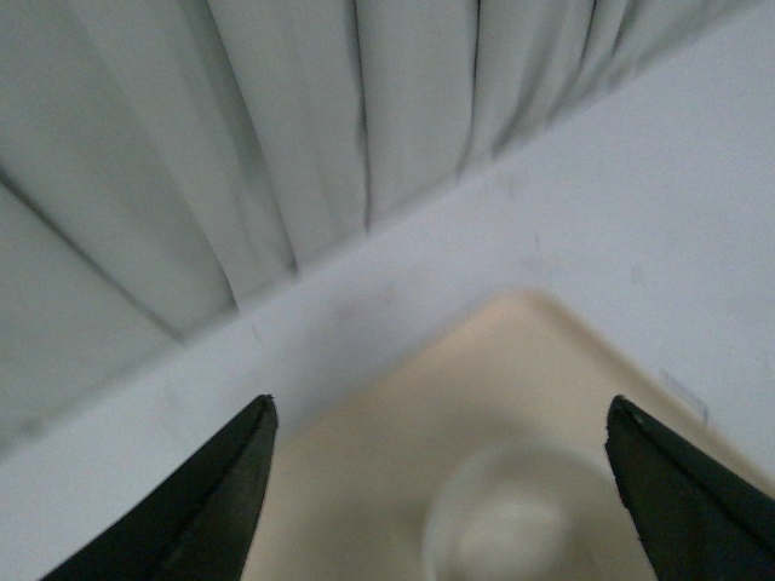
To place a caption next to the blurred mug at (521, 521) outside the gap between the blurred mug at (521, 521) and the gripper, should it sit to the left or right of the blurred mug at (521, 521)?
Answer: right
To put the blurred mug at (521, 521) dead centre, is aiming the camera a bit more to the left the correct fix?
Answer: no
